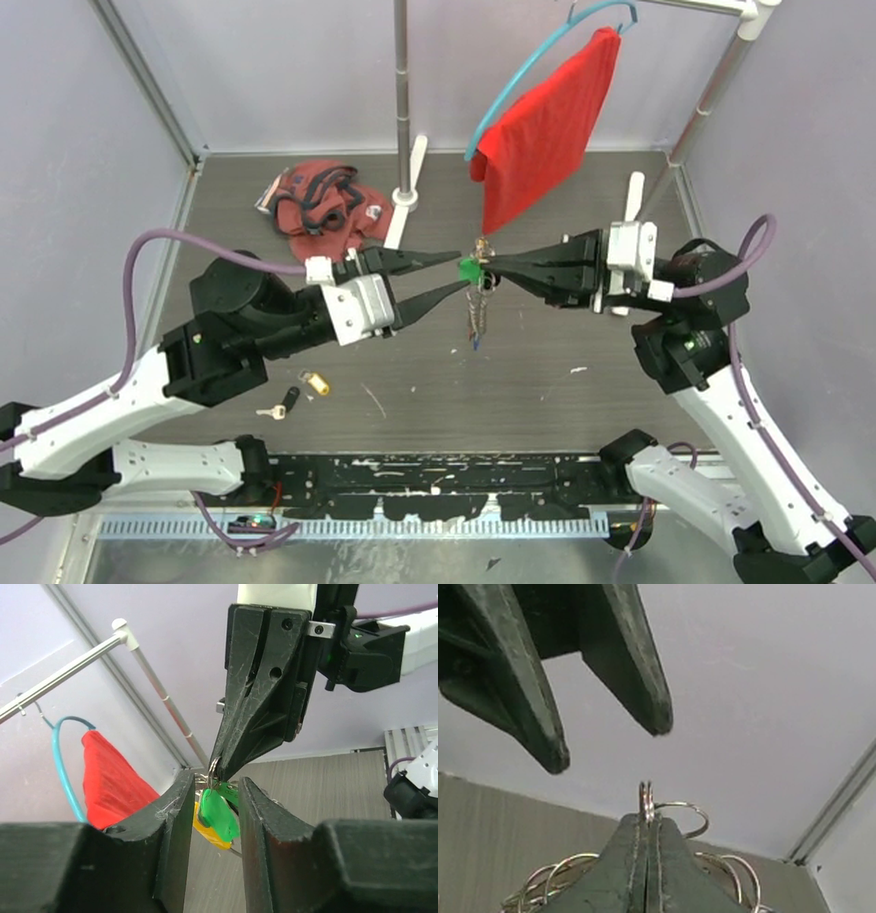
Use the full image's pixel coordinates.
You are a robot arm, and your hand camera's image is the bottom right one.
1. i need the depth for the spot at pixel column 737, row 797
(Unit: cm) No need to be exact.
Roughly 102 centimeters.
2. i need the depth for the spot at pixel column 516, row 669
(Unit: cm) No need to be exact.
Roughly 16 centimeters.
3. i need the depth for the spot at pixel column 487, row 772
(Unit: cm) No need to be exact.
Roughly 91 centimeters.
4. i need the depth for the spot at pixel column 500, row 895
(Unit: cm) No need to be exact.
Roughly 71 centimeters.
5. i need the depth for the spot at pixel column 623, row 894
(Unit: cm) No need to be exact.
Roughly 9 centimeters.
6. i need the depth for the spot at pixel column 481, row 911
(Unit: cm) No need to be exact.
Roughly 68 centimeters.
